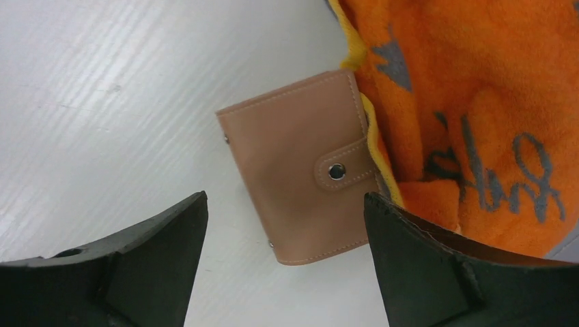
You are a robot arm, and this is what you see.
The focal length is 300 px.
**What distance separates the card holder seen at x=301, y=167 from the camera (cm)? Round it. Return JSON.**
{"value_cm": 17}

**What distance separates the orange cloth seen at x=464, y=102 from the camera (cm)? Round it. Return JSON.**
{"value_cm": 16}

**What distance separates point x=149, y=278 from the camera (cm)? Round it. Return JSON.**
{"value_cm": 9}

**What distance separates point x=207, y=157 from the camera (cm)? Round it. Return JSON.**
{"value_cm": 18}

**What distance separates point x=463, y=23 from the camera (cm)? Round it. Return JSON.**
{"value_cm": 14}

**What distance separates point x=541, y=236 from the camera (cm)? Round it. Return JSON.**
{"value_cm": 17}

